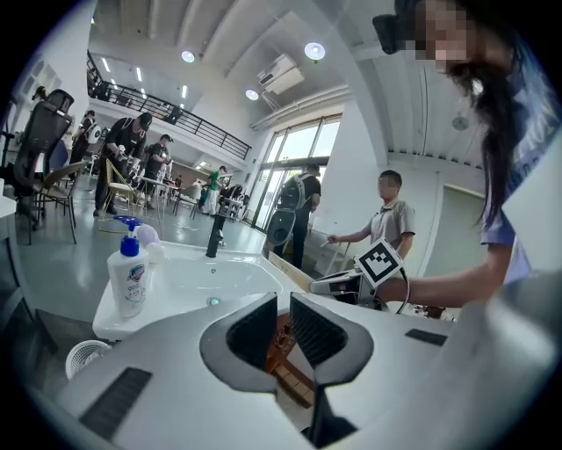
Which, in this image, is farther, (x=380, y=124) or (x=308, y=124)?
(x=308, y=124)

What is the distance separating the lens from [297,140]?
4.110 meters

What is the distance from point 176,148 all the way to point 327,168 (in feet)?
17.283

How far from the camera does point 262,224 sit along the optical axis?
14.385 ft

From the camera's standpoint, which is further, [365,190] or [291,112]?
[291,112]

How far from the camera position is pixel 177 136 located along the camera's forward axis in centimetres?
355.4

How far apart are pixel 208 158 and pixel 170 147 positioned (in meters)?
1.531

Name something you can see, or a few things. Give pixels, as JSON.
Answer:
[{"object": "blue pump", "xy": [130, 245]}]

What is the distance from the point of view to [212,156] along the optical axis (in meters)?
4.656

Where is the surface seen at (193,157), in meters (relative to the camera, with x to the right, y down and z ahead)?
(-3.473, -2.699, 4.282)

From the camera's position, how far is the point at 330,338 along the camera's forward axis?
0.060 m

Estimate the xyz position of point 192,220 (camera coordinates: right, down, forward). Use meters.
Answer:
(-1.992, -0.150, 2.620)

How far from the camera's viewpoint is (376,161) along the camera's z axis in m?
2.103

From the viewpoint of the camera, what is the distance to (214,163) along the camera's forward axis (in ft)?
16.050

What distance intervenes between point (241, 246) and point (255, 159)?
4.192 metres

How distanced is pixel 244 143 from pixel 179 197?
4.220 meters

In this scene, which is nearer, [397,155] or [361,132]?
[397,155]

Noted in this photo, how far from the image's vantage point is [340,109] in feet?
9.719
